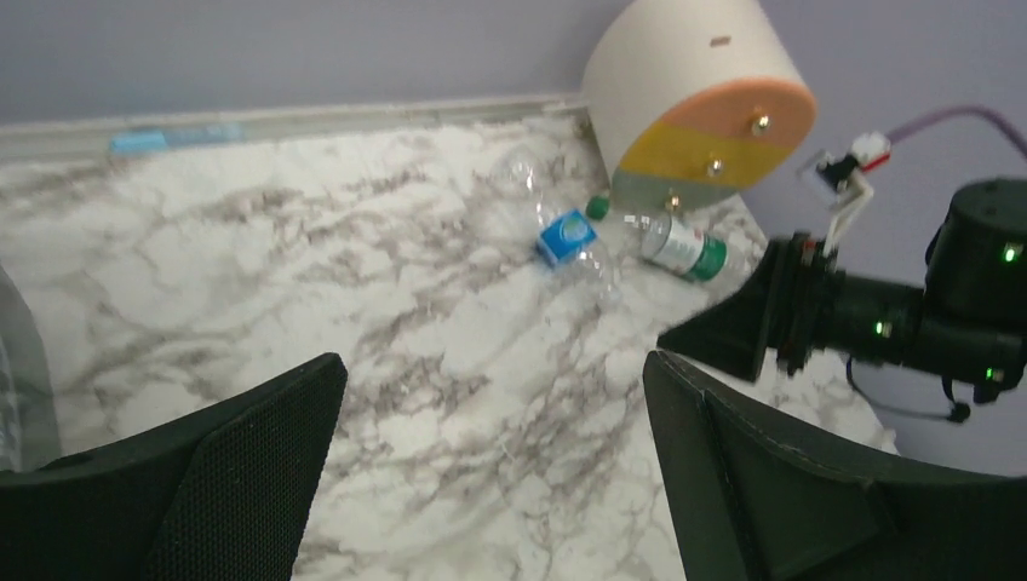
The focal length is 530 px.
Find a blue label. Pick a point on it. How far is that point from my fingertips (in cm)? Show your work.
Where the fingertips would meet: pixel (492, 362), depth ≈ 14.9 cm
Blue label: pixel (568, 235), depth ≈ 59.9 cm
Ahead = object depth - fingertip depth = 59.9 - 14.9 = 45.0 cm
Right of the fingertips ≈ 6.5 cm
Down from the fingertips ≈ -8.9 cm
Straight-line distance = √(ahead² + right² + down²) = √(45.0² + 6.5² + (-8.9)²) = 46.3 cm
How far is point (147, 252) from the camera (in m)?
0.46
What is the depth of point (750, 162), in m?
0.64
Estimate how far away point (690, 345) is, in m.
0.39
